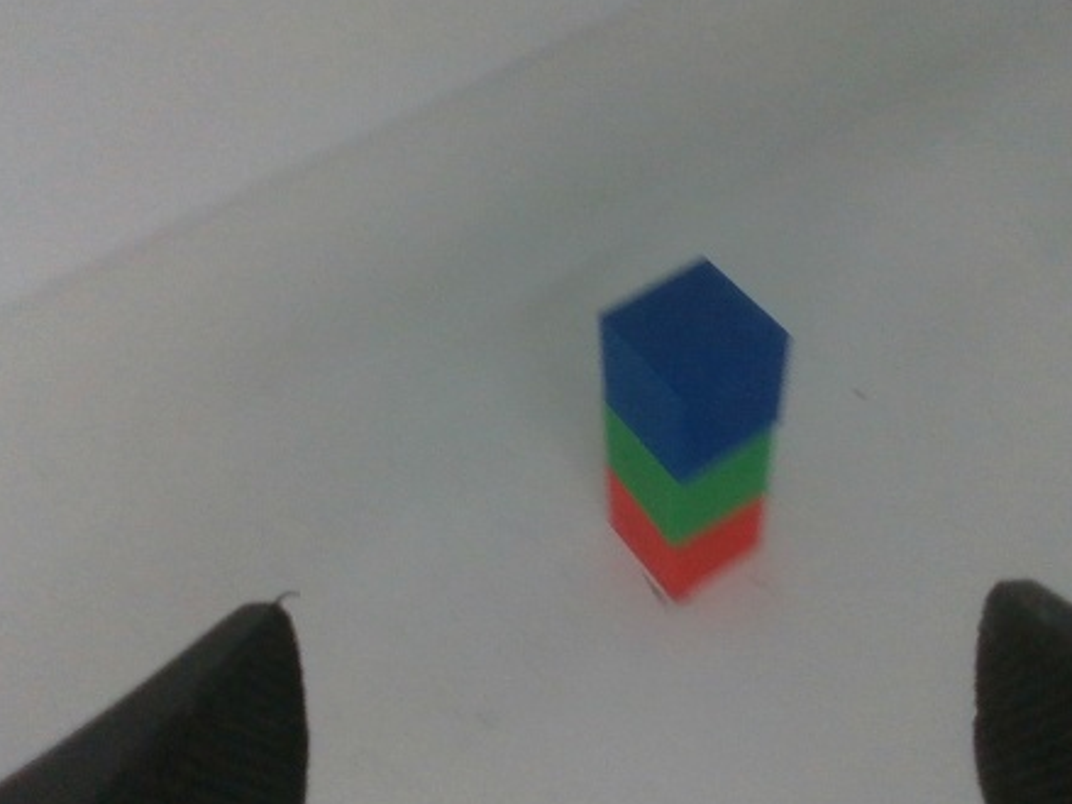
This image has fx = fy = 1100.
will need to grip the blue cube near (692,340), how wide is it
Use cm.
7.0 cm.
